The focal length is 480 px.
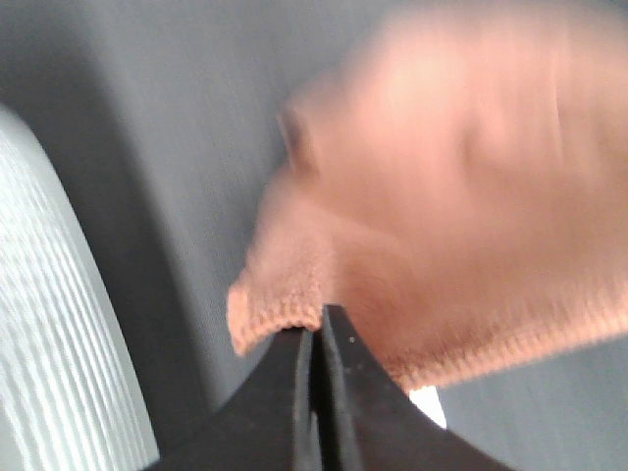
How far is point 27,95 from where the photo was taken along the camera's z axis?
0.965 feet

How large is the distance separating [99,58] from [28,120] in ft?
0.18

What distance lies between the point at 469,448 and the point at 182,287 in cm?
25.4

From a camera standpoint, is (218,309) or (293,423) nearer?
(293,423)

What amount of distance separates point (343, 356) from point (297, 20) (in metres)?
0.27

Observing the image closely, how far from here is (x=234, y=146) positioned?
0.993 feet

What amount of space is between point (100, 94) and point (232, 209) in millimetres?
106

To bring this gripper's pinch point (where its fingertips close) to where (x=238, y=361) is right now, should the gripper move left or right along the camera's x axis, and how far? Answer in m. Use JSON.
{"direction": "left", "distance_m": 0.045}

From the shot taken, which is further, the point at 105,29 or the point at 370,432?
the point at 105,29

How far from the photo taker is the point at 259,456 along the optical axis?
0.06m

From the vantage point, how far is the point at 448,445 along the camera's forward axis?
64mm

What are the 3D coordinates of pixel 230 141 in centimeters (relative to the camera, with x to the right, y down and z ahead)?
(-5.1, -4.5, 30.3)

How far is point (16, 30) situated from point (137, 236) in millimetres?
144

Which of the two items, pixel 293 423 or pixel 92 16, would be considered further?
pixel 92 16

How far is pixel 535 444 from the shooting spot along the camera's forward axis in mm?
309

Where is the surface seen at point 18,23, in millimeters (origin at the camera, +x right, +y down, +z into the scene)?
(-178, -116, 295)

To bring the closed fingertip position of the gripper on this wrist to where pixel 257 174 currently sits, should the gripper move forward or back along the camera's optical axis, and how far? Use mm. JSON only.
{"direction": "forward", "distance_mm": 182}

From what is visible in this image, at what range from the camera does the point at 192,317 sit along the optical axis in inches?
11.68

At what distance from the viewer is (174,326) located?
296 millimetres

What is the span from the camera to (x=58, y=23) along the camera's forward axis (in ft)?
0.98

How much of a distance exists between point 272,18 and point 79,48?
0.12 m

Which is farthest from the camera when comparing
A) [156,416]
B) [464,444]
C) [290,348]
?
[156,416]

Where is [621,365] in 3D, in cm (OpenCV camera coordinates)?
(19.8, 9.7, 31.2)

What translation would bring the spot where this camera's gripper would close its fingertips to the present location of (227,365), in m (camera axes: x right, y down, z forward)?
(-0.052, 0.061, 0.177)

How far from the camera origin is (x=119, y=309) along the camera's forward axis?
292mm

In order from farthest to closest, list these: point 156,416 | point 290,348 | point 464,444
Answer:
point 156,416 > point 290,348 > point 464,444

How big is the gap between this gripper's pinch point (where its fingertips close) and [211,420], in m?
0.05
